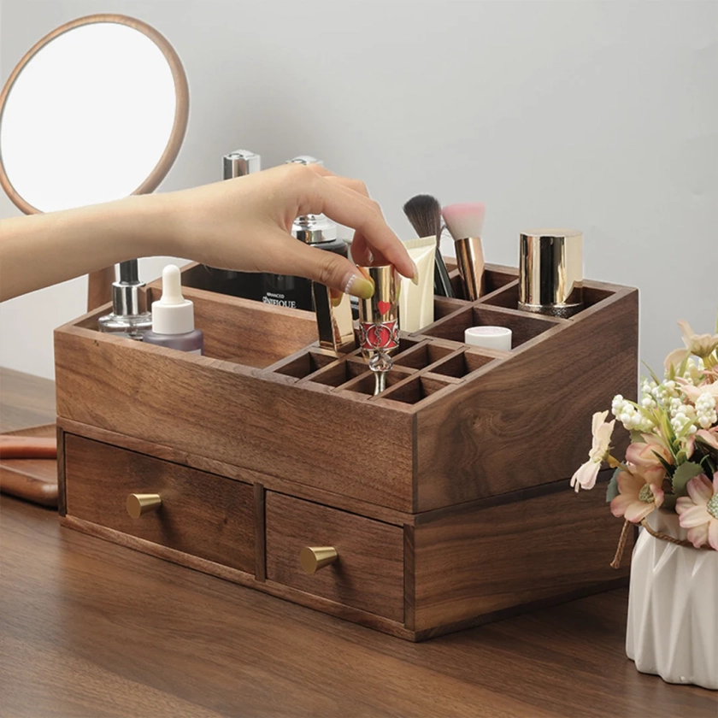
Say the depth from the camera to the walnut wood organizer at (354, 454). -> 118cm.
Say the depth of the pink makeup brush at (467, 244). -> 131cm.
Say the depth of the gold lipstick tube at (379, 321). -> 122cm.
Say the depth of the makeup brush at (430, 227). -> 135cm.
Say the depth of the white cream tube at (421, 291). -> 128cm.
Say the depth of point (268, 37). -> 164cm.
